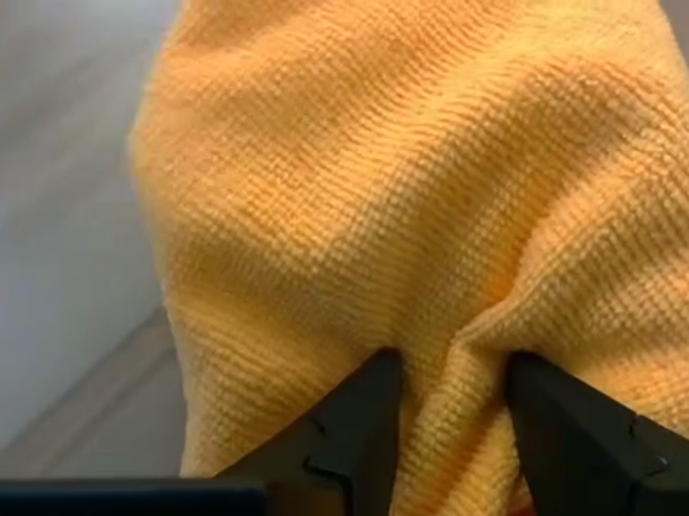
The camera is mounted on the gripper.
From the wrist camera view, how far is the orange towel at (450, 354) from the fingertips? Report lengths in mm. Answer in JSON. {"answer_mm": 9}
